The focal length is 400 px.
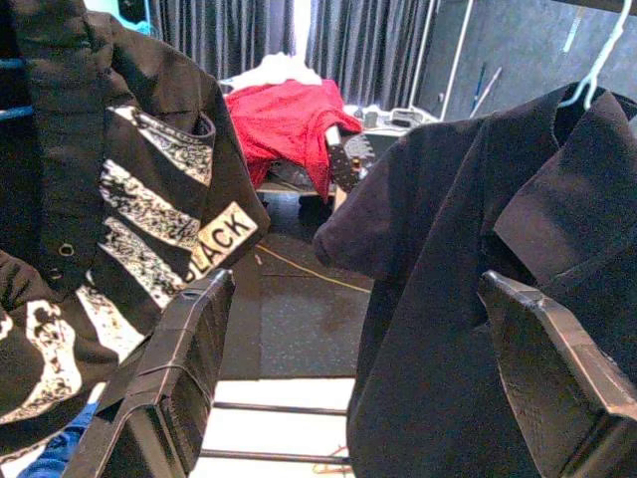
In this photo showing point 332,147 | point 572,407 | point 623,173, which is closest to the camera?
point 572,407

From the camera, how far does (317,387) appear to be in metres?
0.985

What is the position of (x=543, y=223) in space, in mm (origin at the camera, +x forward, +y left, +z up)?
(319, -179, 6)

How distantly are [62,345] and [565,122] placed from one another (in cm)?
47.1

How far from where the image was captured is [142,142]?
351 mm

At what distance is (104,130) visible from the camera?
1.079 ft

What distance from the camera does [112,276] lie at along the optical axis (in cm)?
39.6

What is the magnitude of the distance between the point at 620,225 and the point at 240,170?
385 millimetres

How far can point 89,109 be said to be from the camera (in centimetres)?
31.5

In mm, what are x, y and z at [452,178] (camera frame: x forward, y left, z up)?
(423, -141, 56)

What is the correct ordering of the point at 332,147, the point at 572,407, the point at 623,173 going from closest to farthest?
the point at 572,407
the point at 623,173
the point at 332,147

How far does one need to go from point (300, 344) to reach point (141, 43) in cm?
88.1

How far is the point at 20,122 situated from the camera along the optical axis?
30.6 cm

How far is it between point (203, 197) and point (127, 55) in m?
0.148

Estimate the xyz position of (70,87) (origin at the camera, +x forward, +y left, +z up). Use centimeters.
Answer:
(30.1, 18.7, 10.9)

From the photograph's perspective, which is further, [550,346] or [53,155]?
[53,155]

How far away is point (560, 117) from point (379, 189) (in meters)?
0.218

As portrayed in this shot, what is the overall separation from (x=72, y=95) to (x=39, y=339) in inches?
7.90

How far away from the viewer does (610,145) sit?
0.296 m

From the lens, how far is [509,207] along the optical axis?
333 mm

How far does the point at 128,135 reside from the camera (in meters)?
0.342

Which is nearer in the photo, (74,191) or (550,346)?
(550,346)

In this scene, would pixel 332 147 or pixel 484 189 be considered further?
pixel 332 147
